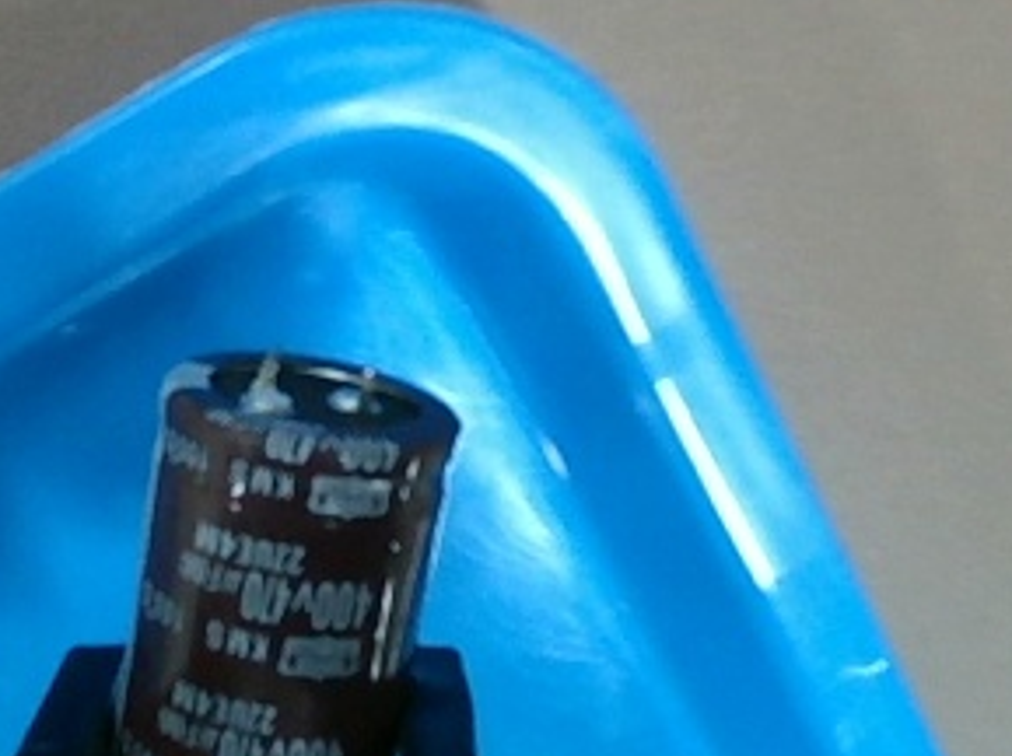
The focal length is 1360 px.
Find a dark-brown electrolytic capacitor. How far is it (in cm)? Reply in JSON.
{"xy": [281, 617], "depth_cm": 12.3}
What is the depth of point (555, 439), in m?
0.18
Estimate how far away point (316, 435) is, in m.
0.12
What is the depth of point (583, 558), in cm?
19.1
